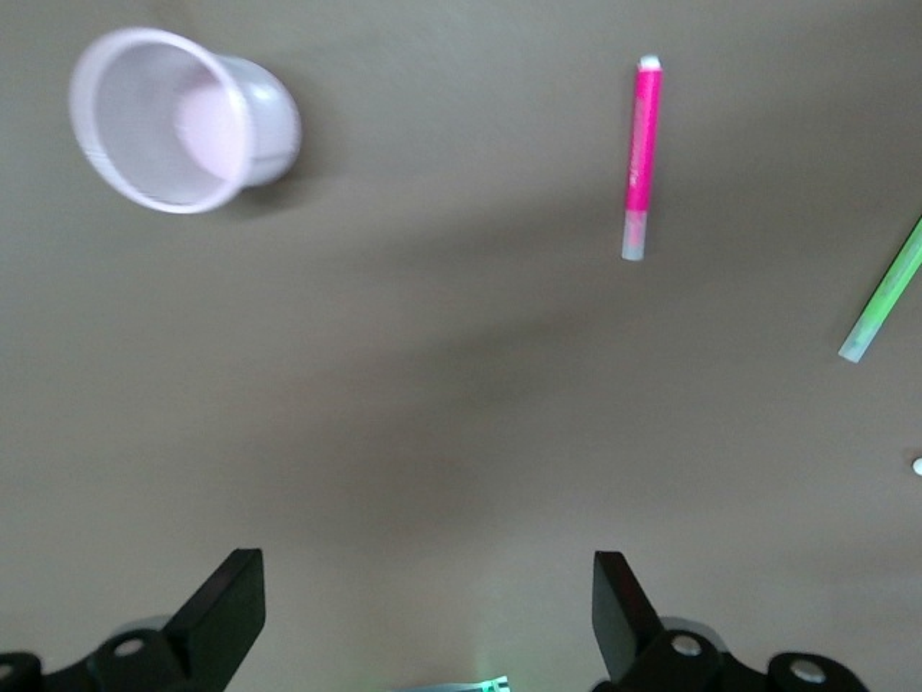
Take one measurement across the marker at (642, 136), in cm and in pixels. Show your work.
True size ≈ 13.4 cm
Opposite edges: (631, 260), (650, 55)
Size in the image = sqrt((650 - 631)^2 + (260 - 55)^2) = 206 px
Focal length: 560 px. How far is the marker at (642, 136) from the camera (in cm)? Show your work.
Distance = focal length * true size / size in the image = 560 * 13.4 / 206 = 36.4 cm
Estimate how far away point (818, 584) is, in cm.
54.2
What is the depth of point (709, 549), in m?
0.525
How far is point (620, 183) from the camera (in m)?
0.391
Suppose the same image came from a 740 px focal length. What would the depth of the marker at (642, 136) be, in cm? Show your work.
Distance = focal length * true size / size in the image = 740 * 13.4 / 206 = 48.1 cm
